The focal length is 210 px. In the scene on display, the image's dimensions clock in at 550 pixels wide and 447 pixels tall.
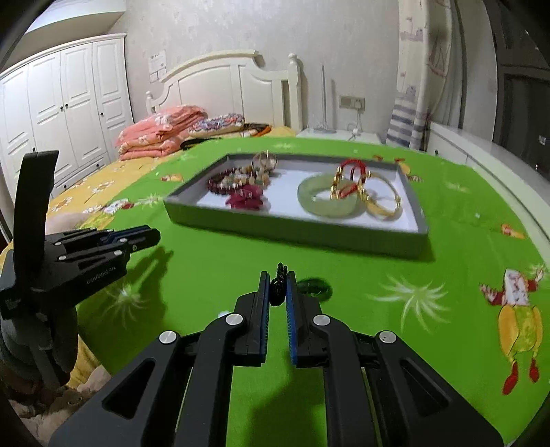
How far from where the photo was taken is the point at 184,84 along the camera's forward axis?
1.41 metres

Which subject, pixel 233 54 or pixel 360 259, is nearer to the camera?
pixel 360 259

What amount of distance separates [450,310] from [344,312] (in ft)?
0.31

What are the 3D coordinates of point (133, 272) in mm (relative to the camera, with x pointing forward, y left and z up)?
(187, 154, -49)

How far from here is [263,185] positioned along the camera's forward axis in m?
0.31

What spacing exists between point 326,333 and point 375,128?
1.51m

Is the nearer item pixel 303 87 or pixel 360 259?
pixel 360 259

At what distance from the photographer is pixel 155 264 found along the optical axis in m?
0.20

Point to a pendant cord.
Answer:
[278,283]

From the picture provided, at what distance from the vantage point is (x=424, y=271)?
0.16 m

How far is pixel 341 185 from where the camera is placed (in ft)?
0.86

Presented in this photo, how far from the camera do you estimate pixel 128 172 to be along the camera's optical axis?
1.10 m

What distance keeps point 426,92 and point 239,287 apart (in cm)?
98.4

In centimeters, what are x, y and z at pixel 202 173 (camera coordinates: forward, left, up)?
(30.4, 11.4, 8.2)

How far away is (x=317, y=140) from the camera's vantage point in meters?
0.51

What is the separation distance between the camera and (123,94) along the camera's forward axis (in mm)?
1589

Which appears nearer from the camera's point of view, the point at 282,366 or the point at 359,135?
the point at 282,366

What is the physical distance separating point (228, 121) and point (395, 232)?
1.24m
